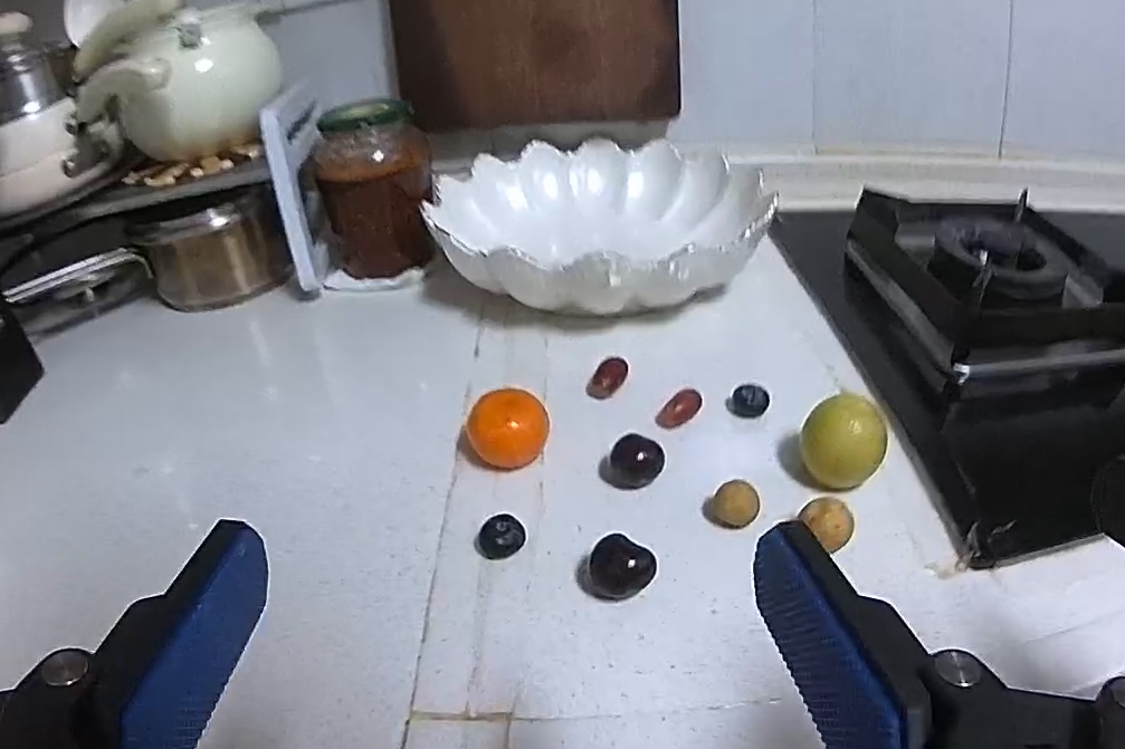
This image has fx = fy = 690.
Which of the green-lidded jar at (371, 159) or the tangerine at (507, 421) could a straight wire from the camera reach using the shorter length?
the tangerine
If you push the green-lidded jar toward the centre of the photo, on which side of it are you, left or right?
left
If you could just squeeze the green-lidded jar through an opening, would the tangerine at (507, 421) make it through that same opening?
yes
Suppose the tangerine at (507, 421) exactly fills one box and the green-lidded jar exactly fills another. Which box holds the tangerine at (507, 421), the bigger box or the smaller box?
the smaller box
